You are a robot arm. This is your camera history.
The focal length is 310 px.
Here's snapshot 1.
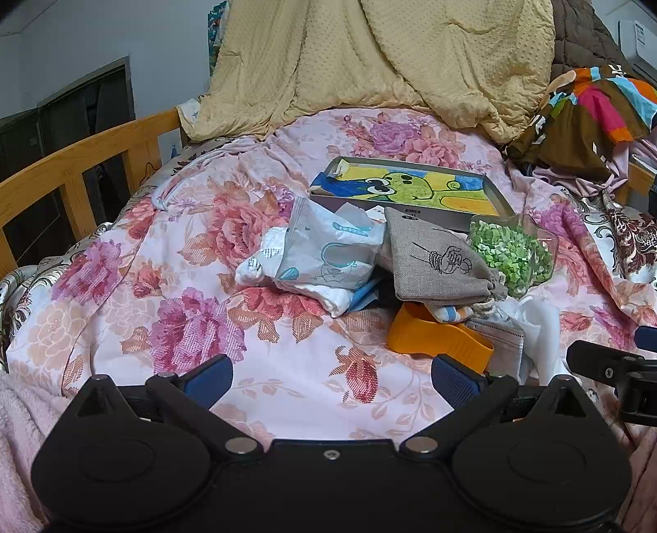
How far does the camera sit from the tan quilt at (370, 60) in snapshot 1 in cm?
About 80.6 centimeters.
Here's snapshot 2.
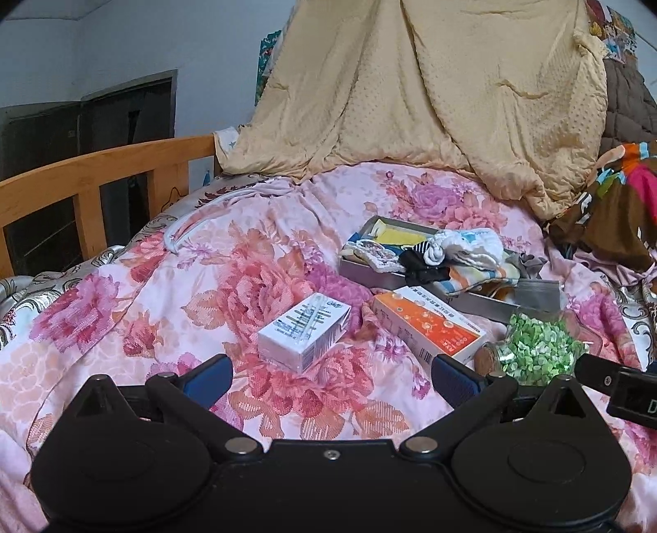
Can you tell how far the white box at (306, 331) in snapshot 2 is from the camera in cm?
About 30.8 centimeters.
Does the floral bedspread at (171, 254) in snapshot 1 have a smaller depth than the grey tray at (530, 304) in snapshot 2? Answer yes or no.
Yes.
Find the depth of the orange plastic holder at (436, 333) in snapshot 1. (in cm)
About 24.4 centimeters.
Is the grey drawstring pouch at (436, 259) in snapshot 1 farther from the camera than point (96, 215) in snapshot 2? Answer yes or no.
No.
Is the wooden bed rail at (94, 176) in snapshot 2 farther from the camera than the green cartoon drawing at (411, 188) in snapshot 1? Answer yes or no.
No.
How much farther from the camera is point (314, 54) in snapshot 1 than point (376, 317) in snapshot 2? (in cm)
43.6 centimeters.
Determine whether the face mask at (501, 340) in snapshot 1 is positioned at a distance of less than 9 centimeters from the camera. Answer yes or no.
No.
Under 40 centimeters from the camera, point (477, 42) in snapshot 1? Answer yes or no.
No.
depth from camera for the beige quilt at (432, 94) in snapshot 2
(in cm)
About 83.5 centimeters.
